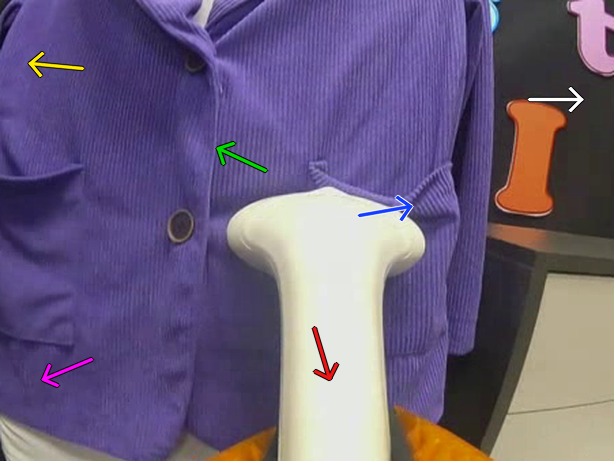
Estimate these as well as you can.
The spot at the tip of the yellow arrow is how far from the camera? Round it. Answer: It's 29 centimeters away.
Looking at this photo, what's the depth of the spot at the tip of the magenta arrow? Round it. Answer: Maybe 30 centimeters.
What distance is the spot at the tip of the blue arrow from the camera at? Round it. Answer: Around 29 centimeters.
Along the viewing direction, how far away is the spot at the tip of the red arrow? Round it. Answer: 12 centimeters from the camera.
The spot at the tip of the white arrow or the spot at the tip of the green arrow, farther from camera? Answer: The spot at the tip of the white arrow lies farther out.
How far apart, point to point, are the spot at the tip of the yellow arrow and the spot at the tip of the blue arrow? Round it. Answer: 33 centimeters
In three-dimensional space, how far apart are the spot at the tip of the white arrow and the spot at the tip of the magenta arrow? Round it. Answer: Around 127 centimeters, point to point.
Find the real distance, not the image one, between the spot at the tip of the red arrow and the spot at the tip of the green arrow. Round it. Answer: About 20 centimeters apart.
